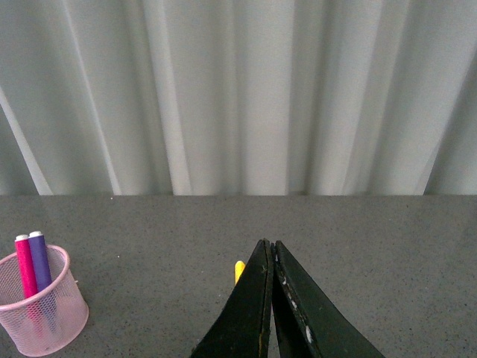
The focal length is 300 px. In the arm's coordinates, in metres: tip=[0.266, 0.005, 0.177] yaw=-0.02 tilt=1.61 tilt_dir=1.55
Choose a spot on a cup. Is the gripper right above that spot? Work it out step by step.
Cup: at (44, 306)
Going straight down, the gripper lands: below the picture
Gap right in the picture ≈ -0.216 m
Gap up in the picture ≈ 0.132 m
Picture right, in the arm's axes = (cos(yaw), sin(yaw)) = (cos(-0.02), sin(-0.02)) = (1.000, -0.020)
Picture up, in the arm's axes = (-sin(yaw), cos(yaw)) = (0.020, 1.000)
Move = gap right × picture right + gap up × picture up = -0.216 × (1.000, -0.020) + 0.132 × (0.020, 1.000) = (-0.213, 0.136) m
Goal = tip + move = (0.266, 0.005) + (-0.213, 0.136) = (0.053, 0.141) m
Length of the move = √((-0.213)² + 0.136²) = 0.253 m
Lined up (within 0.02 m)? 0.253 ≥ 0.02, so no
